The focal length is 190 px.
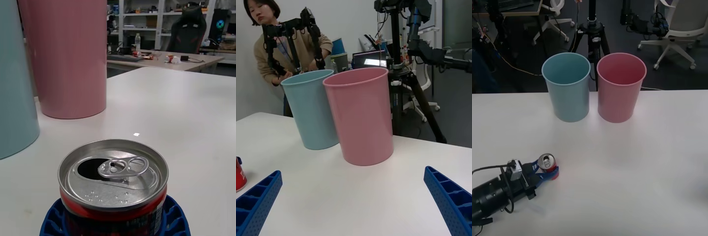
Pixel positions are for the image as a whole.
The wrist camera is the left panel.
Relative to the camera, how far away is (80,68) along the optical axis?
13.94 inches

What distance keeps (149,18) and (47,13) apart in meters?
7.25

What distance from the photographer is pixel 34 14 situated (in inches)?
12.39

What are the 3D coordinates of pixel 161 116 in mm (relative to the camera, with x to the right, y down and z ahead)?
(91, -3, 408)

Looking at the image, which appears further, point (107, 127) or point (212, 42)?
point (212, 42)

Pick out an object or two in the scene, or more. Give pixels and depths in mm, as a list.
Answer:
- bottle (138, 41): 2386 mm
- black gaming chair (189, 30): 2931 mm
- long wooden table (163, 64): 1604 mm

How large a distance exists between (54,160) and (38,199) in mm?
71

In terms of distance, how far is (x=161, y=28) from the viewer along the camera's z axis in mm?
6532

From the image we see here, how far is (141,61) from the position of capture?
5.561 feet

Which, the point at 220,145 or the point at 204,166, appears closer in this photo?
the point at 204,166

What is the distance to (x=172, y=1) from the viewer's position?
6312mm

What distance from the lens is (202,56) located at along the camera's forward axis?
207.8cm

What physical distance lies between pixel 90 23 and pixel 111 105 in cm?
18.4

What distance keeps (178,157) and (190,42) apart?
9.927 ft

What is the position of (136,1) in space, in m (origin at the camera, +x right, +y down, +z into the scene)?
(0.622, -3.945, 6.847)

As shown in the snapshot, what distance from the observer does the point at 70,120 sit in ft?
1.26

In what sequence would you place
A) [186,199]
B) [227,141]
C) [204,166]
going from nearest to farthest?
1. [186,199]
2. [204,166]
3. [227,141]

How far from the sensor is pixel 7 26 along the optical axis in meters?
0.24
